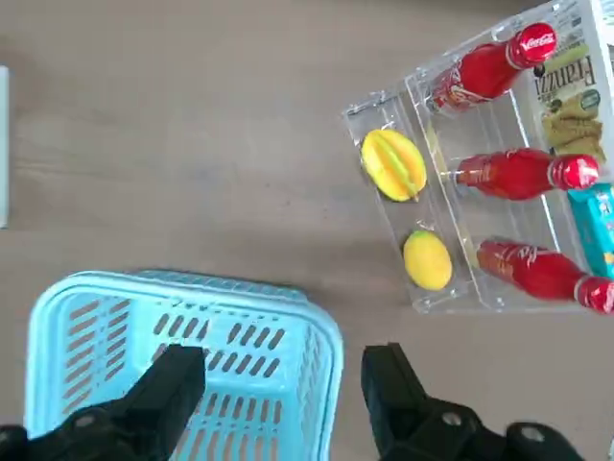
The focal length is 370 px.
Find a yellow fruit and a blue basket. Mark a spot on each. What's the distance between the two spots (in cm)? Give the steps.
Yellow fruit: at (393, 162), depth: about 47.0 cm
Blue basket: at (101, 326), depth: about 47.1 cm
Difference in the image plane: about 42.7 cm
Depth difference = 47.1 - 47.0 = 0.1 cm
Straight-line distance = sqrt(difference in the image plane^2 + depth difference^2) = sqrt(42.7^2 + 0.1^2) = 42.7 cm
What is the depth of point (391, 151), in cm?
47.0
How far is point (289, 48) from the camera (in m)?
0.514
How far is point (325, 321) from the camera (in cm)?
38.3
